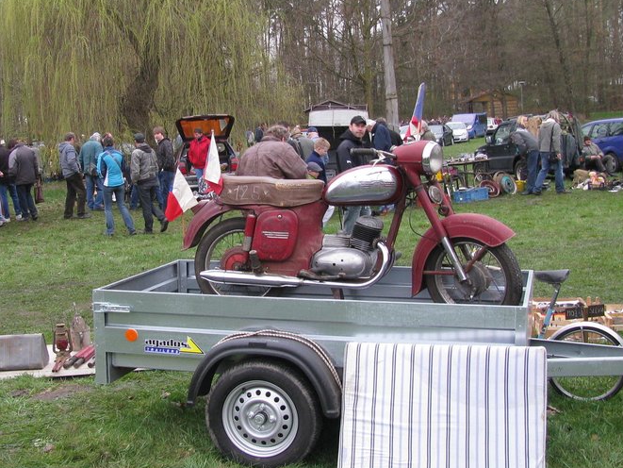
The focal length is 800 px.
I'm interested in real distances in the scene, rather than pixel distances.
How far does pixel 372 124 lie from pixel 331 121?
13963mm

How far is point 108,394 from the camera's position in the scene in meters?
5.58

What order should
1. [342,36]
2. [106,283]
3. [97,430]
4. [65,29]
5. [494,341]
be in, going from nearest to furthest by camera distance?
[494,341] < [97,430] < [106,283] < [65,29] < [342,36]

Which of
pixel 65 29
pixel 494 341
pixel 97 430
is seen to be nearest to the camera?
pixel 494 341

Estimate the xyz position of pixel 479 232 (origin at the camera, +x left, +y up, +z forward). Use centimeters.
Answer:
(-104, 1, 504)

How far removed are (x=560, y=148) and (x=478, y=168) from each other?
2.45m

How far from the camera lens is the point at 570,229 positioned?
40.0ft

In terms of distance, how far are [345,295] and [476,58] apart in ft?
151

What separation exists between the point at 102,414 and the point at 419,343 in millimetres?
2326

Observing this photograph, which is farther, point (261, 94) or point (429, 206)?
point (261, 94)

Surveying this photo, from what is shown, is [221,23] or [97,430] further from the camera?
[221,23]

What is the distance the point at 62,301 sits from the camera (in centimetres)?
899

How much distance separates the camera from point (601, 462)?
4.17 m

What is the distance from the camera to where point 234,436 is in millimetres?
4271

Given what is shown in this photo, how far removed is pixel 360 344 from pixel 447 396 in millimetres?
480

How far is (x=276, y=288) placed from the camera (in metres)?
5.59

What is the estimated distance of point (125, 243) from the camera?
13148 mm

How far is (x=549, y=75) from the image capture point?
45231mm

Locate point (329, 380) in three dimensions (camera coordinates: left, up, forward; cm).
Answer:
(-9, -73, 401)

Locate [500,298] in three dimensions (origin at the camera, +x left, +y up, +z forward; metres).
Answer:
(-1.19, -0.41, 5.13)

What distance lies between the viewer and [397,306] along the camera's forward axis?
4.07 m

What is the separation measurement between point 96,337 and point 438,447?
200cm
